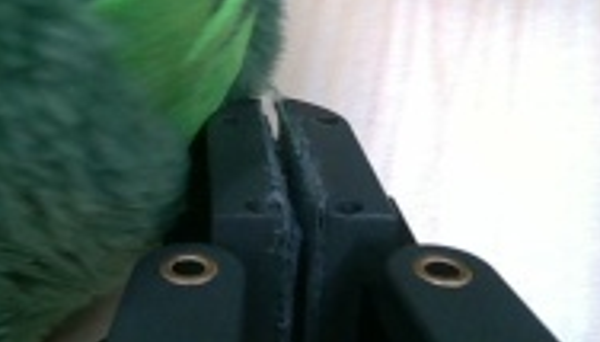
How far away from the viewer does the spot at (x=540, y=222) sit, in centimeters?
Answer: About 15.1 cm
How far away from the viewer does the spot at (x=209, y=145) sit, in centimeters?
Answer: About 9.2 cm
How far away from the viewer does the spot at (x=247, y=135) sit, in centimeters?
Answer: About 9.5 cm
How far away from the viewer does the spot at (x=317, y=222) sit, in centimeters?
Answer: About 8.1 cm
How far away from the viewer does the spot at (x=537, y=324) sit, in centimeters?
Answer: About 6.8 cm
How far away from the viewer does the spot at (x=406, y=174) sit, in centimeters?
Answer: About 14.9 cm
